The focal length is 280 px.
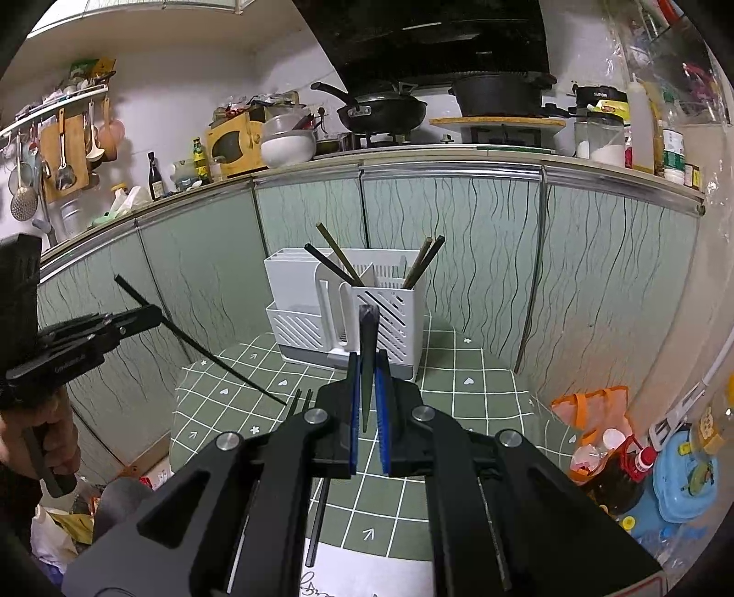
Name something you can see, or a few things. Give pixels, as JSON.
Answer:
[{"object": "white paper", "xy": [367, 574]}]

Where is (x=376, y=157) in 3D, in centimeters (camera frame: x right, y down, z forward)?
(3.1, -34.1, 65.0)

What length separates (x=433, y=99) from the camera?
966mm

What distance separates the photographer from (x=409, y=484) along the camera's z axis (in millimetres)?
267

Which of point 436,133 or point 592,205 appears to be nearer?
point 592,205

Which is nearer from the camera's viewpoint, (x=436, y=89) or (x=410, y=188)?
(x=410, y=188)

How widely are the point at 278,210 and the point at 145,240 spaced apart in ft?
1.497

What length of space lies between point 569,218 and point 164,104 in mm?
1669

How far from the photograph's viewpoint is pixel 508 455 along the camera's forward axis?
59 millimetres

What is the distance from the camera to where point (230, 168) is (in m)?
1.134

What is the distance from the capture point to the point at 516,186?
0.505 metres

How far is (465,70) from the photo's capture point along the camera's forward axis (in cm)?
79.2

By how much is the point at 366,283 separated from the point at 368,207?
1.233 feet

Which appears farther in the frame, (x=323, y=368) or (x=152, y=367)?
(x=152, y=367)

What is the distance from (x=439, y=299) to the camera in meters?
0.736

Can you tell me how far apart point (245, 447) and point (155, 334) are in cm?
86.1

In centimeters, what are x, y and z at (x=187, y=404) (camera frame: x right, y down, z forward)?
(-30.3, 19.1, 38.9)

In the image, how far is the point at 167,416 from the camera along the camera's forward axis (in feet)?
2.353
